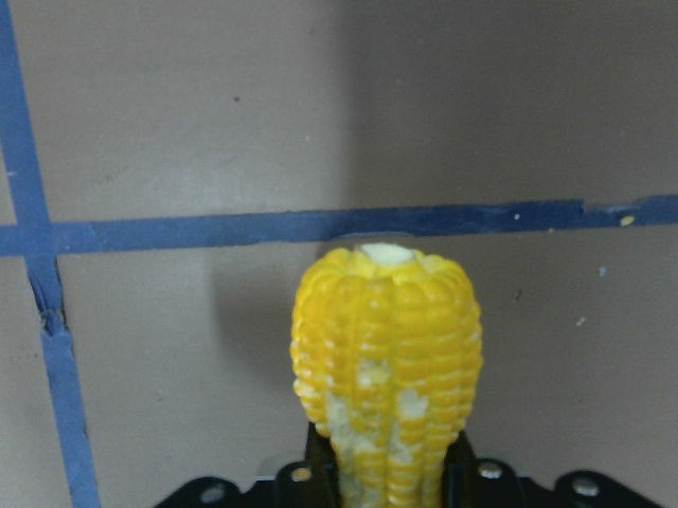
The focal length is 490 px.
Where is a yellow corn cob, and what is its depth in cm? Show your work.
Position in the image: (387, 360)
Edge pixels: (296, 375), (478, 375)
Span in the image = 478 − 296 = 182 px
Actual span ≈ 4.6 cm
Distance from the camera = focal length × actual span / span in the image = 490 × 4.6 / 182 = 12.4 cm
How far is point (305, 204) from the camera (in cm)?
16.2
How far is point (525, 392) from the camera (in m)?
0.186
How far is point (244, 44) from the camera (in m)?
0.147
